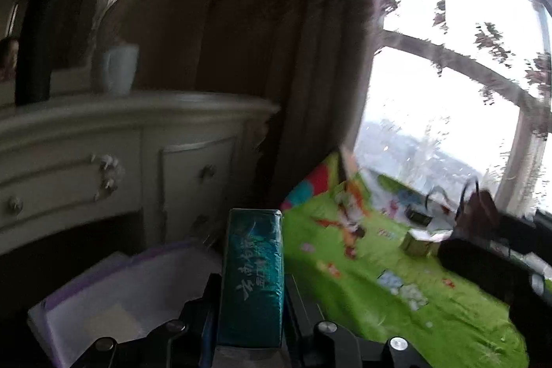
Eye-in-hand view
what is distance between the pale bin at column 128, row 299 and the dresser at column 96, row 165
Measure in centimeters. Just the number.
20.6
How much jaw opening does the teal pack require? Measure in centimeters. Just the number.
2.6
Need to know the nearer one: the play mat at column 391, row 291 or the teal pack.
teal pack
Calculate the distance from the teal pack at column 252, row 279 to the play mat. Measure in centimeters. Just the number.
32.1
